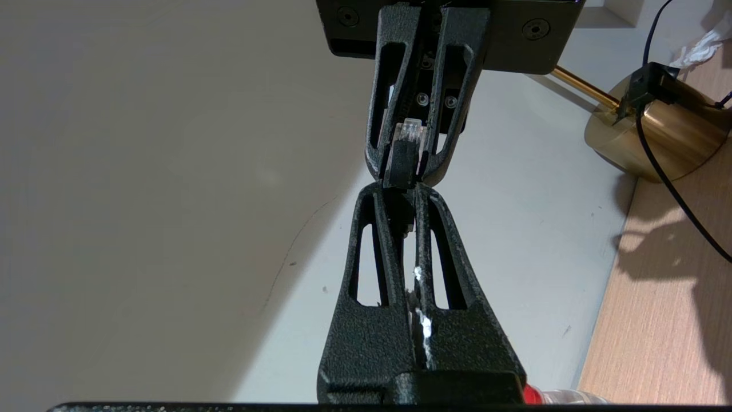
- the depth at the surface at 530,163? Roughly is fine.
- roughly 527 mm
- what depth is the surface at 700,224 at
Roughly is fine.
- roughly 414 mm
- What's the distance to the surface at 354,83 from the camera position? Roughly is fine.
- roughly 519 mm
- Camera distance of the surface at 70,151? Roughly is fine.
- roughly 426 mm
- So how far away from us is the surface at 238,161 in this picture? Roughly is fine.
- roughly 463 mm
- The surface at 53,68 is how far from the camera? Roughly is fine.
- roughly 446 mm
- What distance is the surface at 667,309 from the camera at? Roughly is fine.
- roughly 398 mm
